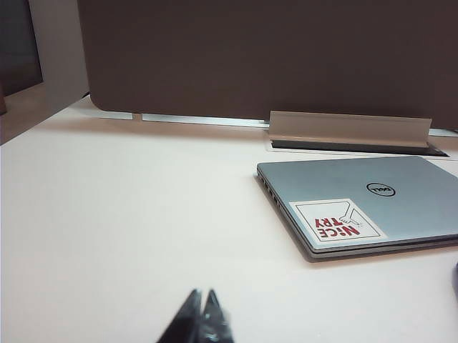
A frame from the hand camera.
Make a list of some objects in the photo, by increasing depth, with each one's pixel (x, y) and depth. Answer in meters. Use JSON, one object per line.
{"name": "gray Dell laptop", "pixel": [338, 207], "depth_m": 0.440}
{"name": "dark object", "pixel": [431, 150], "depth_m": 0.730}
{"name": "dark desk divider panel", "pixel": [234, 58], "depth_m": 0.733}

